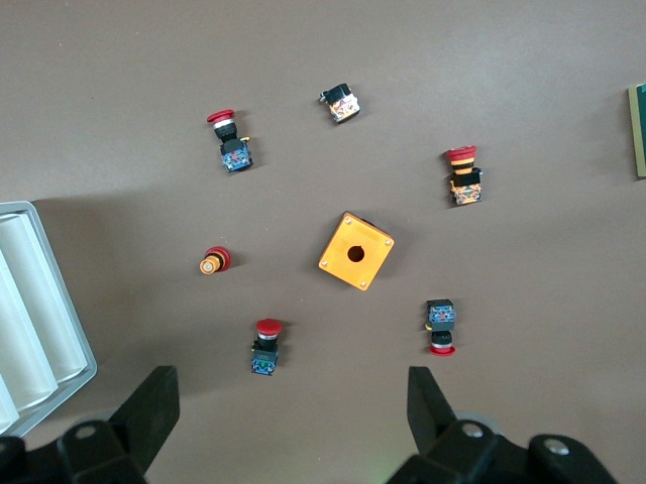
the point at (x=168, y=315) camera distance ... 60.3 cm
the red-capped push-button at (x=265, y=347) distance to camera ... 58.6 cm
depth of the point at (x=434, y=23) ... 50.2 cm
